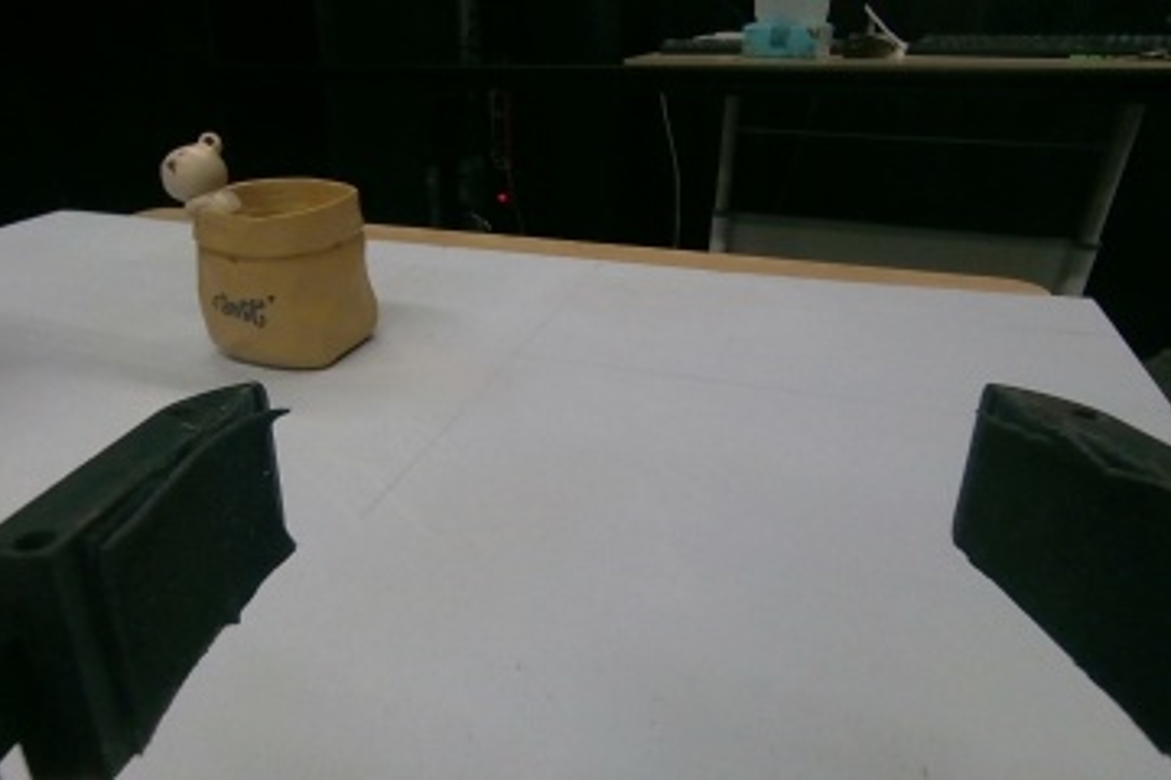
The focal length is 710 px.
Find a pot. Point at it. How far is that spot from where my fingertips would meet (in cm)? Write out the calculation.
Where the fingertips would meet: pixel (613, 430), depth ≈ 11.2 cm
Pot: pixel (281, 271), depth ≈ 31.7 cm
Forward = object depth - fingertip depth = 31.7 - 11.2 = 20.5 cm
Right of the fingertips ≈ -13.3 cm
Down from the fingertips ≈ -6.0 cm
Total distance = sqrt(forward^2 + right^2 + down^2) = sqrt(20.5^2 + (-13.3)^2 + (-6.0)^2) = 25.2 cm
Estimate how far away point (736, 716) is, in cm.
17.3
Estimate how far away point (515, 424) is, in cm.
29.6
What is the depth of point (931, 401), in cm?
30.2
